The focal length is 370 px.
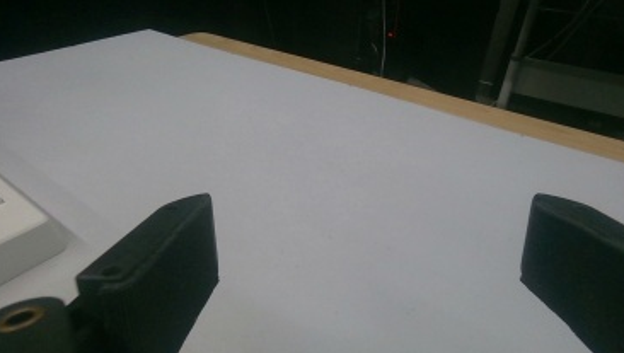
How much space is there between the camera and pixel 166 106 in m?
0.400

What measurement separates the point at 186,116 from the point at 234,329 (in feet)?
0.835

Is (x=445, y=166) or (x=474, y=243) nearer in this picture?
(x=474, y=243)

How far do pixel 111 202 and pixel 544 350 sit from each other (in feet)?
0.922

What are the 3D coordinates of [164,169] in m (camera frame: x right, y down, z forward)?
(-0.117, -0.005, 0.302)

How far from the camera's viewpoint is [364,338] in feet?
0.594

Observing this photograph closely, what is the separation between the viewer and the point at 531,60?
1.607 metres

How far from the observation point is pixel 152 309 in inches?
2.48

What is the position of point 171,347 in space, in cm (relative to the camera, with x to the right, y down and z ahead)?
(-2.6, 3.2, 7.0)

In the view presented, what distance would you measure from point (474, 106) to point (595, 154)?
0.451 feet

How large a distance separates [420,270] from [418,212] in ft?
0.181

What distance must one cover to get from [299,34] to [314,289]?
1719mm

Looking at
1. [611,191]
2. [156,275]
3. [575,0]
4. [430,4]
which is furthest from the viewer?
[430,4]

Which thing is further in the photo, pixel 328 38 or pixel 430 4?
pixel 430 4

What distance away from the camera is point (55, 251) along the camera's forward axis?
225mm

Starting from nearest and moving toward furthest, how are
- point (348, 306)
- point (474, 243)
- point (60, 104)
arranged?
point (348, 306) < point (474, 243) < point (60, 104)

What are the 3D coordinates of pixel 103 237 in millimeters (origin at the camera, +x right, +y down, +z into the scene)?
(-131, 39, 237)

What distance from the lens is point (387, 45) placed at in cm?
214.9

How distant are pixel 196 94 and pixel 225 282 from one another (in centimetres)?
27.8

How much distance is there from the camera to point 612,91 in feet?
4.789

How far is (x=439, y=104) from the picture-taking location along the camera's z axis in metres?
0.445

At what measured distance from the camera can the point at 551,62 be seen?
1.776 metres

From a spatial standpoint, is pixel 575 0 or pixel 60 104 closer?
pixel 60 104
